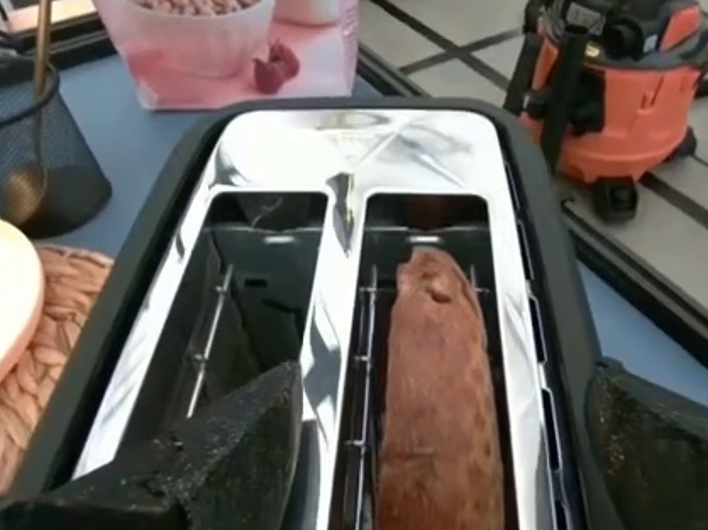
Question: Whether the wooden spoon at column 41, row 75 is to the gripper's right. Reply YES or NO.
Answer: NO

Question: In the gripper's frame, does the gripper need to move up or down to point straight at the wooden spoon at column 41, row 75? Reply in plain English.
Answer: In the gripper's frame, pointing straight at the wooden spoon at column 41, row 75 requires the gripper to move up.

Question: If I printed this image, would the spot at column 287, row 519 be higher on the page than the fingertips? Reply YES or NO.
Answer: NO.

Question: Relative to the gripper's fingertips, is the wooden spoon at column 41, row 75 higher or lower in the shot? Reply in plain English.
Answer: The wooden spoon at column 41, row 75 is higher in the shot.

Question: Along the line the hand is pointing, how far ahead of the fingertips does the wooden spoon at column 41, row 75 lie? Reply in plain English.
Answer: In the gripper's forward direction, the gap from the tips to the wooden spoon at column 41, row 75 measures 295 millimetres.

